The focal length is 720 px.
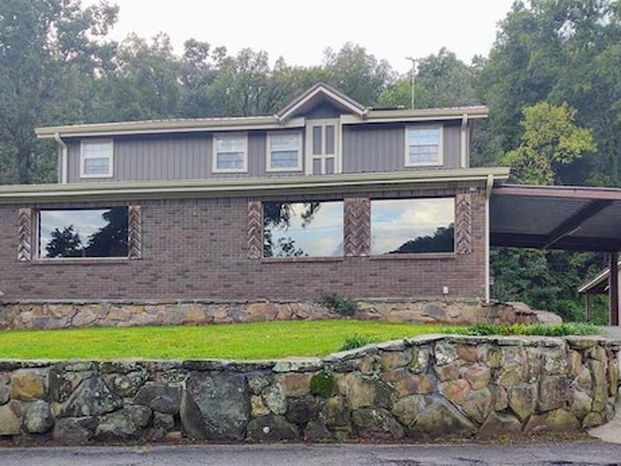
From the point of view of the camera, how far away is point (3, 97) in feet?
113

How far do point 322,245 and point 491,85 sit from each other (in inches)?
1239

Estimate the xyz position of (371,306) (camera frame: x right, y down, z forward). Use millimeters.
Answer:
(1183, 1434, 14026)

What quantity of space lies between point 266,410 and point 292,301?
6.83 metres

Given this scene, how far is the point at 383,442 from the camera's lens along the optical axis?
738 cm

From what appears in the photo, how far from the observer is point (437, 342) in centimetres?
772

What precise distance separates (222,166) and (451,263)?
7.83m

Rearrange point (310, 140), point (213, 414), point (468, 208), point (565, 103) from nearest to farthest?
point (213, 414) < point (468, 208) < point (310, 140) < point (565, 103)

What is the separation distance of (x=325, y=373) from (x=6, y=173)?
30478mm

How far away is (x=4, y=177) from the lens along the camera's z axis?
33.7 m

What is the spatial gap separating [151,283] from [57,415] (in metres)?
7.43

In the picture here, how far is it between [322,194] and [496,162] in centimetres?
2419

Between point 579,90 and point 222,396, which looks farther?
point 579,90

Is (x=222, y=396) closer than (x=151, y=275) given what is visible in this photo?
Yes

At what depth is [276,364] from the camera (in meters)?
7.60

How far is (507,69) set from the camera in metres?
41.1

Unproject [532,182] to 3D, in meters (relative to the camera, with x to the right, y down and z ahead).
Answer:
(10.92, -2.48, 35.26)

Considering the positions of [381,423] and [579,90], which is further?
[579,90]

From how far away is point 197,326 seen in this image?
13.6 metres

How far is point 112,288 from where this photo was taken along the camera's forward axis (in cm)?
1507

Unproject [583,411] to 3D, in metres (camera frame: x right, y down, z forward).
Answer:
(2.97, 1.94, 7.78)

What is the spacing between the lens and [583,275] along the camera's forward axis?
1437 inches

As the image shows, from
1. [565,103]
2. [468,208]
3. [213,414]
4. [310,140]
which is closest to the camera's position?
[213,414]
